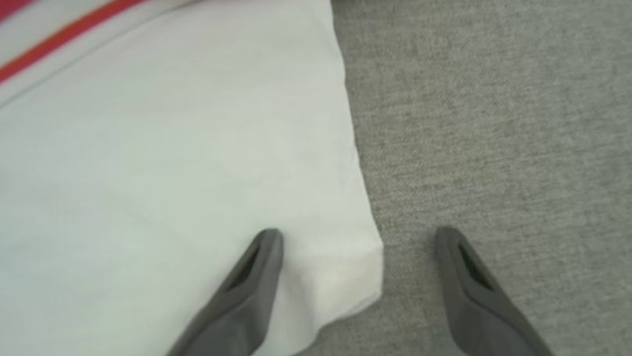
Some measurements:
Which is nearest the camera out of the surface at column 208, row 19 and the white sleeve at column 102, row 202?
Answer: The white sleeve at column 102, row 202
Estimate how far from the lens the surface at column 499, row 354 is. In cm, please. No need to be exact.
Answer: 6 centimeters
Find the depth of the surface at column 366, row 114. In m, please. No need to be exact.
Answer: 0.11 meters
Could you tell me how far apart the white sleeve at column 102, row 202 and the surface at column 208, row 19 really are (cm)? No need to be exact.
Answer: 6 centimeters
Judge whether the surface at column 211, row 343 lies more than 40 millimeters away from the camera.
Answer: Yes
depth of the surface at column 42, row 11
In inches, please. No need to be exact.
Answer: 4 inches
